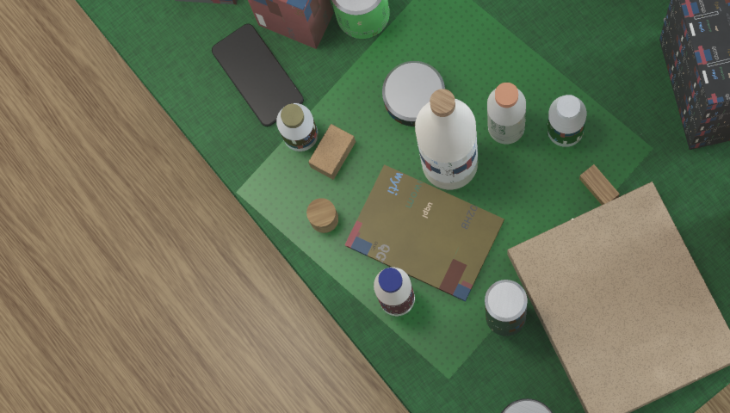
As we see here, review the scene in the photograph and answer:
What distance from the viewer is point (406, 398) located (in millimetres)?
2292

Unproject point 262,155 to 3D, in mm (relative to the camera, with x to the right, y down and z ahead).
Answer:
(-139, -70, 2379)

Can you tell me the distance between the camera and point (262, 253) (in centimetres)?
305.4

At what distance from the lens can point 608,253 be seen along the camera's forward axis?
227.4 centimetres

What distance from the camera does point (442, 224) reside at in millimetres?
2329

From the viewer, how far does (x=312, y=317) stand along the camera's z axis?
3.02 metres

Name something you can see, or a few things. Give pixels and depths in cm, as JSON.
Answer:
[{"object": "phone", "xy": [256, 73], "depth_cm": 239.7}, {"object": "book", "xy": [424, 232], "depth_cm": 232.8}]

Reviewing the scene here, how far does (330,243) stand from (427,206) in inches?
5.47

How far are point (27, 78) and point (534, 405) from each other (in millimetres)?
1388

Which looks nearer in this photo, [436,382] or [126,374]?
[436,382]

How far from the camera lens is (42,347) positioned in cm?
304.8

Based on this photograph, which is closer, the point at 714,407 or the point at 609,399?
the point at 609,399

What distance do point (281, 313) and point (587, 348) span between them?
0.89 m

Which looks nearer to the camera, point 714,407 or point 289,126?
point 289,126

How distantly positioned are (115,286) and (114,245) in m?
0.07

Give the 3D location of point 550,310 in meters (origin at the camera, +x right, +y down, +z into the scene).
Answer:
(0.241, 0.135, 2.264)

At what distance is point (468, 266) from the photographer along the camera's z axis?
2314 mm

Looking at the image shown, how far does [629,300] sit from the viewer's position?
88.93 inches
